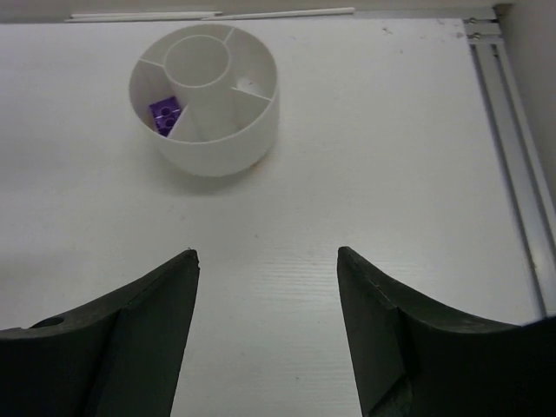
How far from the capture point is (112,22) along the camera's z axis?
0.502 meters

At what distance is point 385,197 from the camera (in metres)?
0.392

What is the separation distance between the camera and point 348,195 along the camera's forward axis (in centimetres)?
39.3

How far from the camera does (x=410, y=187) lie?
395mm

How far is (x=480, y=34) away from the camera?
49.1cm

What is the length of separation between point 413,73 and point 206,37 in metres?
0.279

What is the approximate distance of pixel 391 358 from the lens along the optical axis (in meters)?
0.078

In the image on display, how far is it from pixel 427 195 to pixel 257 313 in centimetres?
23.1

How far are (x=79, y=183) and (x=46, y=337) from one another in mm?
405

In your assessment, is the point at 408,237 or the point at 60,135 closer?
the point at 408,237

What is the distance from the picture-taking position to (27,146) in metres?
0.425

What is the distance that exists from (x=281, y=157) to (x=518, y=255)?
0.927 ft

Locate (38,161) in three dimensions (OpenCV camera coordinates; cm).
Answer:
(-29.6, -6.1, 41.7)

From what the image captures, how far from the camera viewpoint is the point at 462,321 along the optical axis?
70mm

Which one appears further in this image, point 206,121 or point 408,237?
point 408,237

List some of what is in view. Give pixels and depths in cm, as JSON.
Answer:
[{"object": "purple brick", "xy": [165, 113], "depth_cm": 37.7}, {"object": "dish", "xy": [217, 152], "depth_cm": 33.0}]

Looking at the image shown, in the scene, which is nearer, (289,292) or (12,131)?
(289,292)

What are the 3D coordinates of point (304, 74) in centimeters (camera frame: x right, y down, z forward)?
(3.3, -18.2, 45.5)
